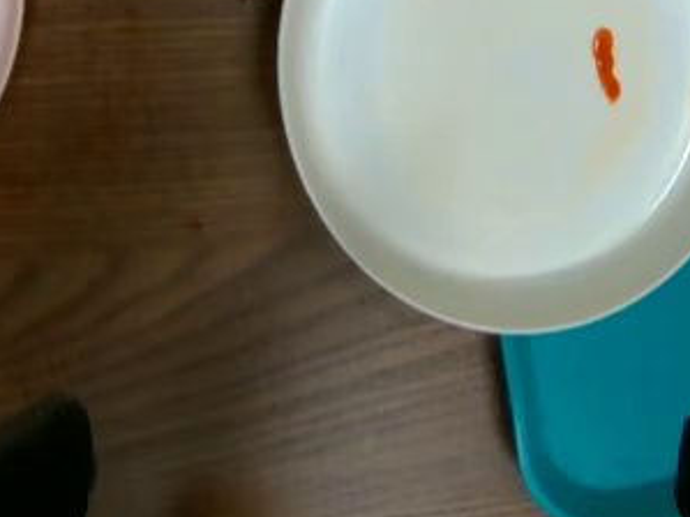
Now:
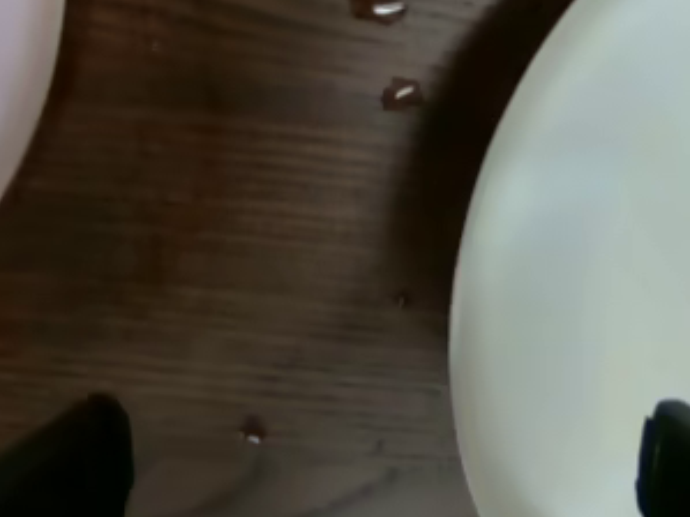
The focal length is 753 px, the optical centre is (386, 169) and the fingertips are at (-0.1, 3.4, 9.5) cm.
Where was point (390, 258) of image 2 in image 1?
[261, 98]
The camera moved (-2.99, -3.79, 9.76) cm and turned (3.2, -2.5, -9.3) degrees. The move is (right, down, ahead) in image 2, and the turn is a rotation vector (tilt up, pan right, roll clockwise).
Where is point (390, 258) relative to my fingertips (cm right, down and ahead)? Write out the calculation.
Same point in image 1: (261, 98)
Lens distortion: small
Without the rotation = (261, 98) rotated by (-3.2, 2.5, 9.3) degrees = (304, 124)
Disparity in y = 124 - 258 = -134 px
Pixels from centre = 124 - 169 = -45 px
Depth = (focal length * move down - pixels from centre * move ahead) / disparity = (753 * (-3.79) - (-45) * 9.76) / (-134) = (-2853.87 - (-439.2)) / (-134) = -2414.67 / (-134) = 18.0 cm
Right of the camera = (x - centre x) * depth / focal length = (390 - 386) * 18.0 / 753 = 0.1 cm
Down from the camera = (y - centre y) * depth / focal length = (258 - 169) * 18.0 / 753 = 2.1 cm
From the fingertips = (right, down, depth) - fingertips = (0.1, 2.1, 18.0) - (-0.1, 3.4, 9.5) = (0.2, -1.3, 8.5) cm
Between the fingers? no
